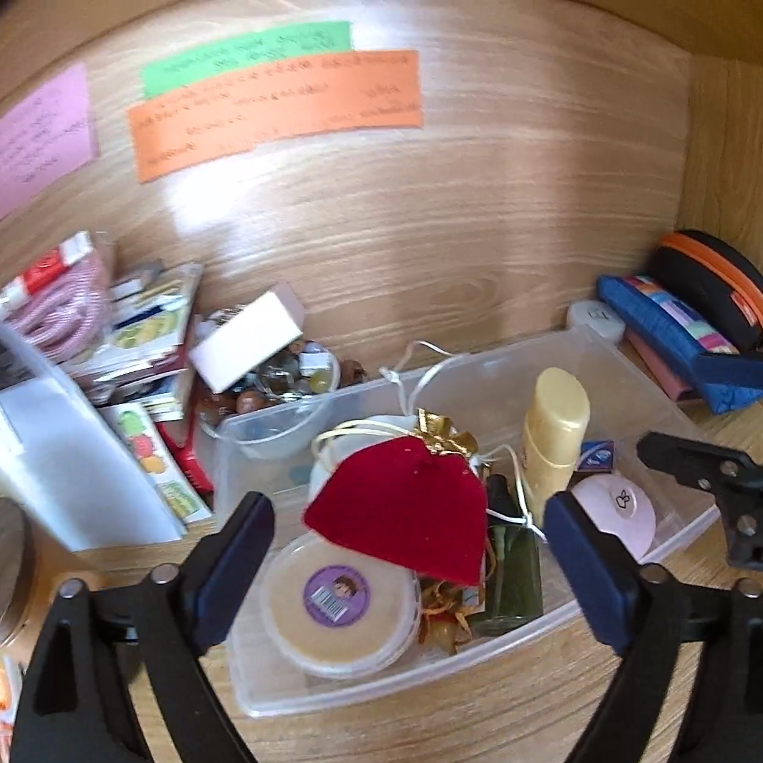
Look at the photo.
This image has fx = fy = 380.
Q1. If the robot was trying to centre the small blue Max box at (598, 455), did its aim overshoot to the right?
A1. no

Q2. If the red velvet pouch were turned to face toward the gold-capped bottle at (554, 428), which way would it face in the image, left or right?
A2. right

